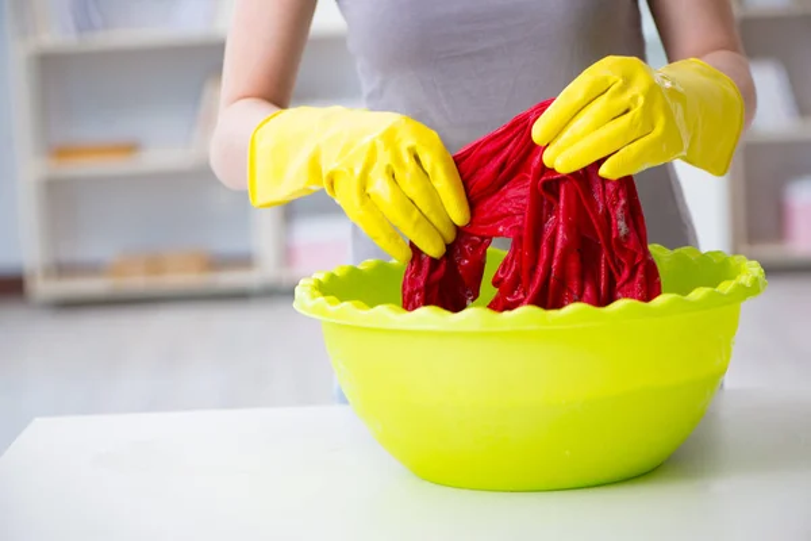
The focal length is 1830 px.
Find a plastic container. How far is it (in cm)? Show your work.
Pixel: (534, 372)
Endpoints: (339, 380), (729, 360)
Apparent size = √((729 - 339)² + (380 - 360)²) = 391 px
Real size ≈ 34.8 cm
Depth = focal length × real size / apparent size = 1830 × 34.8 / 391 = 162.9 cm
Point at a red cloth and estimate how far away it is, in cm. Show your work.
Pixel: (541, 230)
Endpoints: (411, 246), (646, 233)
Apparent size = √((646 - 411)² + (246 - 233)²) = 235 px
Real size ≈ 22.4 cm
Depth = focal length × real size / apparent size = 1830 × 22.4 / 235 = 174.4 cm
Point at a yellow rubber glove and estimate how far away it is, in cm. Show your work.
Pixel: (364, 172)
Endpoints: (253, 134), (469, 213)
Apparent size = √((469 - 253)² + (213 - 134)²) = 230 px
Real size ≈ 21.9 cm
Depth = focal length × real size / apparent size = 1830 × 21.9 / 230 = 174.2 cm
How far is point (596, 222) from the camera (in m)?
1.725
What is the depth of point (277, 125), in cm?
188.3
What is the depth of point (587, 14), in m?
2.216
